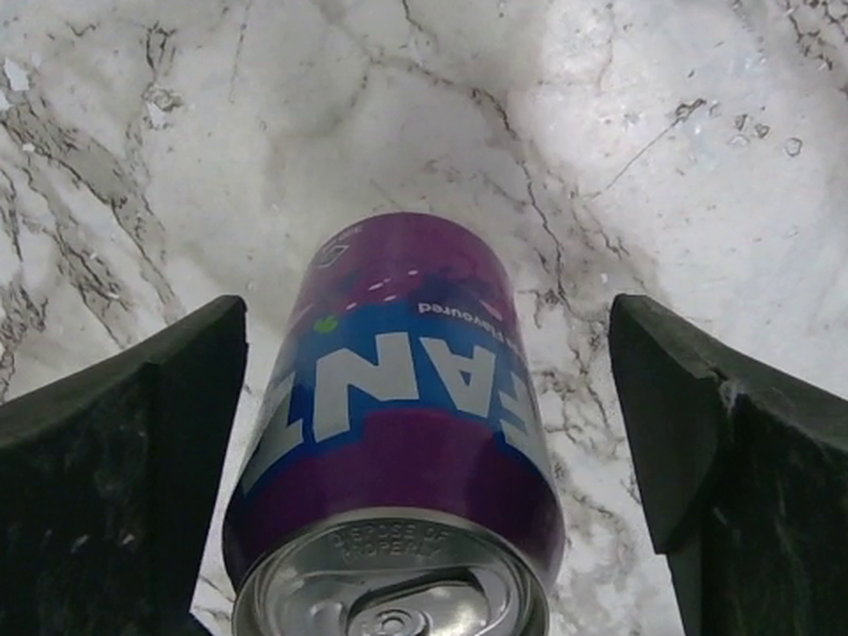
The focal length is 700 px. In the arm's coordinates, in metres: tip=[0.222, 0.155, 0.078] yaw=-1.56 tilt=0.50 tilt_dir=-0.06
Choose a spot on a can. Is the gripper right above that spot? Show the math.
Can: at (393, 513)
Going straight down, the gripper lands at: (428, 290)
Error right in the image ≈ -0.006 m
Error up in the image ≈ -0.011 m
Image right, in the arm's axes = (cos(yaw), sin(yaw)) = (cos(-1.56), sin(-1.56)) = (0.011, -1.000)
Image up, in the arm's axes = (-sin(yaw), cos(yaw)) = (1.000, 0.011)
Move = error right · image right + error up · image up = -0.006 · (0.011, -1.000) + (-0.011) · (1.000, 0.011) = (-0.011, 0.006) m
Goal = tip + move = (0.222, 0.155) + (-0.011, 0.006) = (0.211, 0.161) m
Length of the move = √((-0.011)² + 0.006²) = 0.013 m
Lined up (within 0.02 m)? 0.013 < 0.02, so yes
